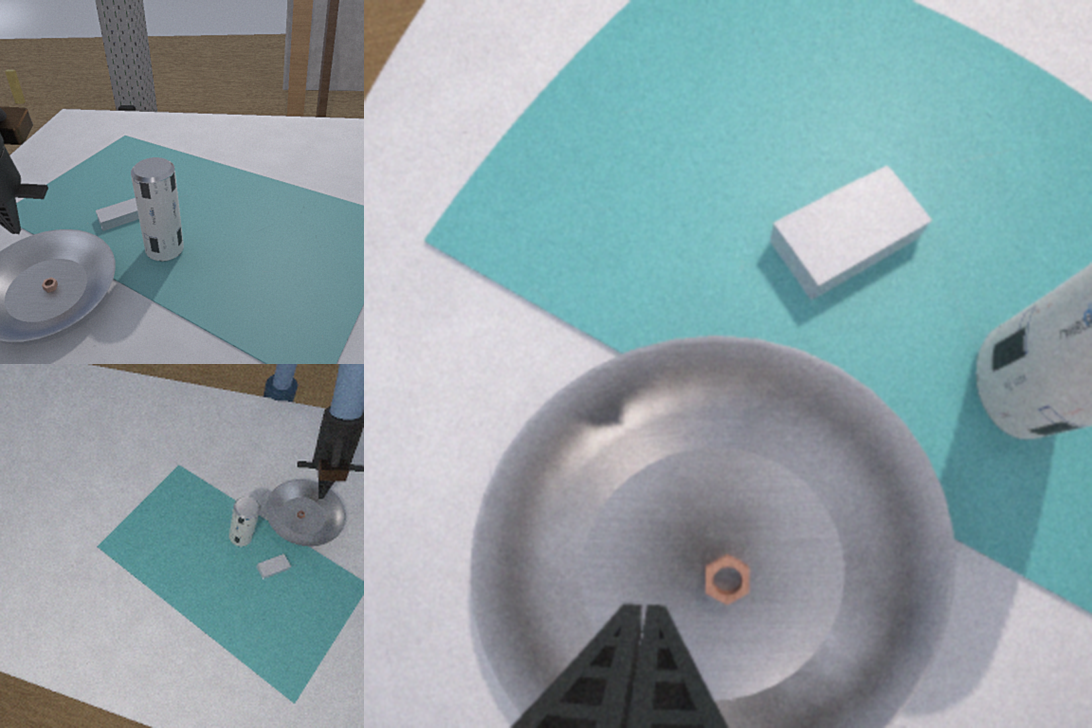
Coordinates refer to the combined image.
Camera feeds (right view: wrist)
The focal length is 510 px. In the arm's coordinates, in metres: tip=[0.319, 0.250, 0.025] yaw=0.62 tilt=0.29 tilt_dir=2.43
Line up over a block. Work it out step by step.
Block: at (848, 231)
Where the gripper would land: (674, 561)
Offset right in the image ≈ 0.071 m
Offset up in the image ≈ 0.131 m
Image right, in the arm's axes = (cos(yaw), sin(yaw)) = (cos(0.62), sin(0.62)) = (0.814, 0.581)
Image up, in the arm's axes = (-sin(yaw), cos(yaw)) = (-0.581, 0.814)
Move = offset right · image right + offset up · image up = 0.071 · (0.814, 0.581) + 0.131 · (-0.581, 0.814) = (-0.018, 0.148) m
Goal = tip + move = (0.319, 0.250) + (-0.018, 0.148) = (0.301, 0.398) m
Distance to move = √((-0.018)² + 0.148²) = 0.149 m
Lined up to begin with (within 0.02 m)? 0.149 ≥ 0.02, so no
